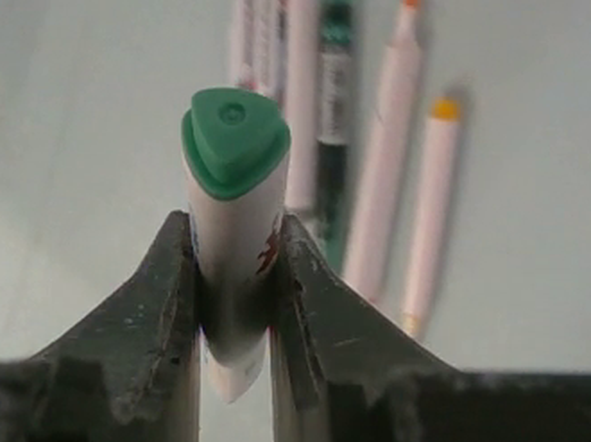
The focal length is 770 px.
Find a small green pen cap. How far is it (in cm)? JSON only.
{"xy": [237, 138], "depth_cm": 10.2}
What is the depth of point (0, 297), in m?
0.355
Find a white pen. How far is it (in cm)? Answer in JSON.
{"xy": [400, 63], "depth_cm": 24.5}
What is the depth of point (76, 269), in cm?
33.1
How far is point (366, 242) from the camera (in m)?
0.258
